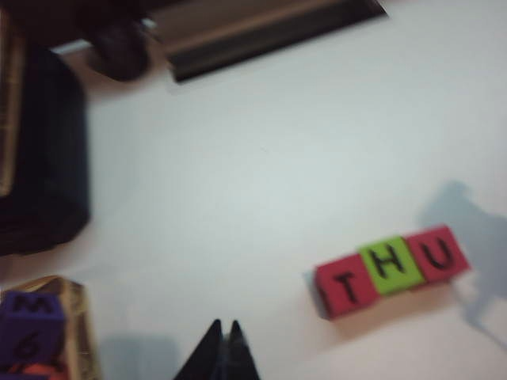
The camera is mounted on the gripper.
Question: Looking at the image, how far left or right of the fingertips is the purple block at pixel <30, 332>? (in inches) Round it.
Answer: 8 in left

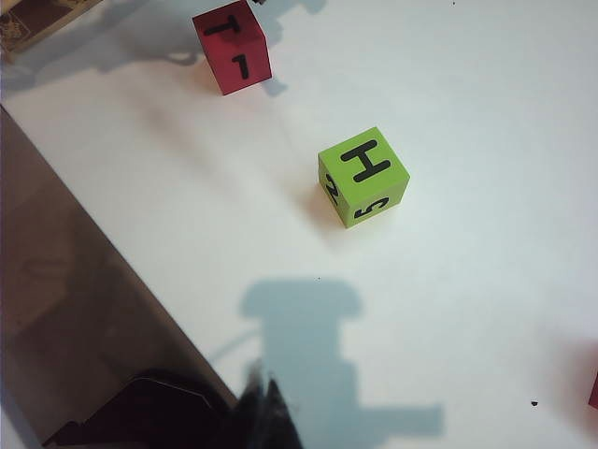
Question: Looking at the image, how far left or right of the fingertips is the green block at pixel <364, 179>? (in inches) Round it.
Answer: 2 in right

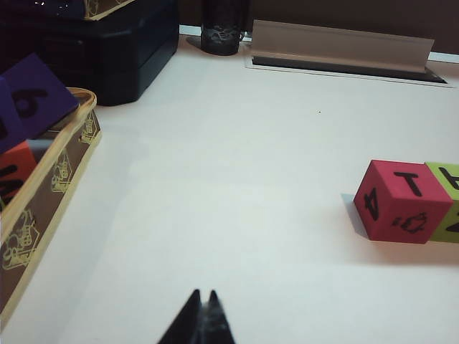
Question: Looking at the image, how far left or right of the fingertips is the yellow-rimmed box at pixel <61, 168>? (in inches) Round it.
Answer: 5 in left

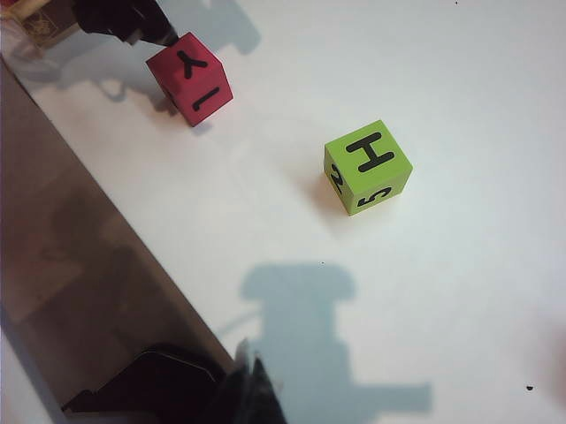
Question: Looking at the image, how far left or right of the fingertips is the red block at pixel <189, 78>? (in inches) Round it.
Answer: 3 in left

